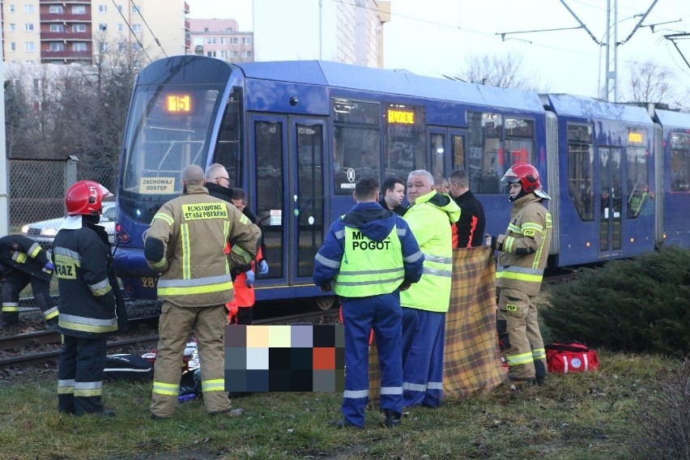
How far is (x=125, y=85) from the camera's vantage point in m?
39.3

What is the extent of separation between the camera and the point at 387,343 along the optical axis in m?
6.65

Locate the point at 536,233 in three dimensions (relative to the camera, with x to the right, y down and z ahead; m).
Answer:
(1.68, 0.03, 8.13)

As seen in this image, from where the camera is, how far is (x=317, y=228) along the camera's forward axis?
1274 centimetres

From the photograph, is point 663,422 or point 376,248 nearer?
point 663,422

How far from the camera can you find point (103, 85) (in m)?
45.1

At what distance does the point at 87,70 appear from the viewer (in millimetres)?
54156

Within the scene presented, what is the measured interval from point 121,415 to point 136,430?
2.19 ft

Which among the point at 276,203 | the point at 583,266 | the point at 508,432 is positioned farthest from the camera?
the point at 583,266

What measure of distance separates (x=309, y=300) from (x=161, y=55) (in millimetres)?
55599

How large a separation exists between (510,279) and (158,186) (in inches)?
221

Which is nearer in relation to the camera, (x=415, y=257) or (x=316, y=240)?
(x=415, y=257)

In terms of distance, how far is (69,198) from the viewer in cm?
689

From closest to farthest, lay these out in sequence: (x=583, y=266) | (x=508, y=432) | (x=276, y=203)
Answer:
(x=508, y=432)
(x=276, y=203)
(x=583, y=266)

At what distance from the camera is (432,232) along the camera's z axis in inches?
284

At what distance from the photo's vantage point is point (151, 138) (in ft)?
40.5

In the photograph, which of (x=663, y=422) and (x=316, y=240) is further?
(x=316, y=240)

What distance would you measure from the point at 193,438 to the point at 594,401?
10.9 ft

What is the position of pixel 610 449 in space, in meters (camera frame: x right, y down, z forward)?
(1.70, 1.40, 5.94)

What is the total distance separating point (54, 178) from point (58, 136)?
1999 cm

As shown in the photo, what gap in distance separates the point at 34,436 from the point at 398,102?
29.8 ft

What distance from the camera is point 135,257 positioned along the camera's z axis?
11.9m

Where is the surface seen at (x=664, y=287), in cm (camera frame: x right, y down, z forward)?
(329, 59, 954)
